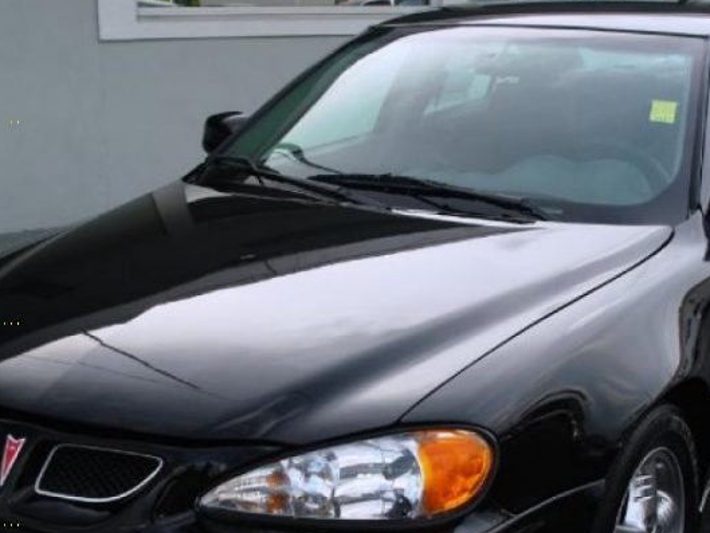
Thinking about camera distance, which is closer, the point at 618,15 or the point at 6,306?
the point at 6,306

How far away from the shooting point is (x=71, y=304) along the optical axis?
3.02 meters

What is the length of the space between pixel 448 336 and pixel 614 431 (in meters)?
0.42

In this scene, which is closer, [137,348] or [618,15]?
[137,348]

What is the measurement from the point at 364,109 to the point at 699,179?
43.5 inches

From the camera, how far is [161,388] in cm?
259

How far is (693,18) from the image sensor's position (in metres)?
4.07

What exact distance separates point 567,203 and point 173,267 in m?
1.07

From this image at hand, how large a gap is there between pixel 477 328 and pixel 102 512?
872 millimetres

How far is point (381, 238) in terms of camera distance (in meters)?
3.29

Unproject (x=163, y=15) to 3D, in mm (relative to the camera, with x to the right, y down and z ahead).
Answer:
(-1178, -1538, 8109)

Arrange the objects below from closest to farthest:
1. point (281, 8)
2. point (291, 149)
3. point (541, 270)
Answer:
point (541, 270) → point (291, 149) → point (281, 8)

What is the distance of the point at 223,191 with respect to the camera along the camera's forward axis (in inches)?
152

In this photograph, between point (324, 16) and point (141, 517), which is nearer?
point (141, 517)

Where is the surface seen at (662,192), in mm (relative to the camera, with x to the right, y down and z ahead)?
(824, -198, 3489)

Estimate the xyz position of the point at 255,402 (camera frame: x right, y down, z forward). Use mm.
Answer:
(-194, 264, 2529)

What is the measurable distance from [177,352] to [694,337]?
4.21 ft

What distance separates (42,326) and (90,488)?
1.74 feet

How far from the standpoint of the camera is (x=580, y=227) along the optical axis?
3355mm

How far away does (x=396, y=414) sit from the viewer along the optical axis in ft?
8.17

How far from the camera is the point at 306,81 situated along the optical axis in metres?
4.42

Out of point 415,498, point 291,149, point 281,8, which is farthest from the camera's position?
point 281,8

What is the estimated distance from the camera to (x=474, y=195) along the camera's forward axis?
356cm
